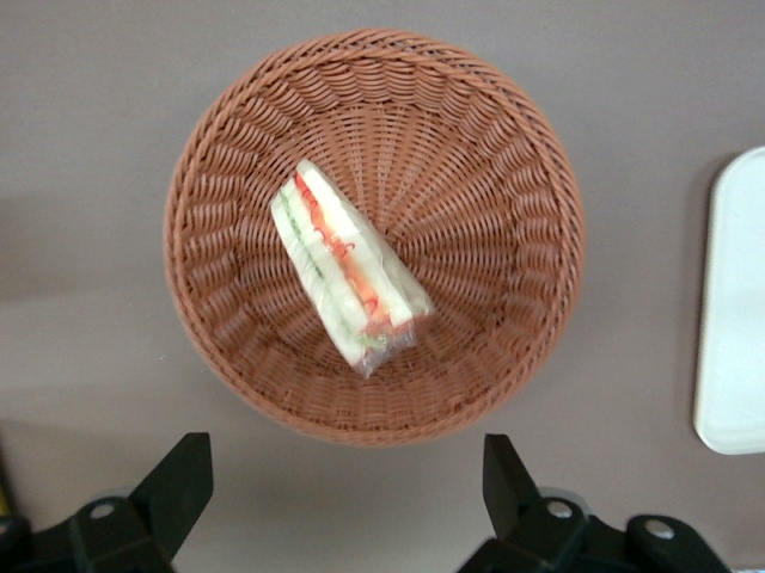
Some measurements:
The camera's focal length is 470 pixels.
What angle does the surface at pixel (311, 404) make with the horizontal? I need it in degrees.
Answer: 58
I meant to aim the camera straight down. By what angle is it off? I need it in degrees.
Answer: 15
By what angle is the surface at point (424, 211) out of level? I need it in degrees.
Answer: 12
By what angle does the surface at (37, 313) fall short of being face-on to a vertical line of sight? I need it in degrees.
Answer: 0
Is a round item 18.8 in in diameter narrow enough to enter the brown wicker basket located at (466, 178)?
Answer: No.
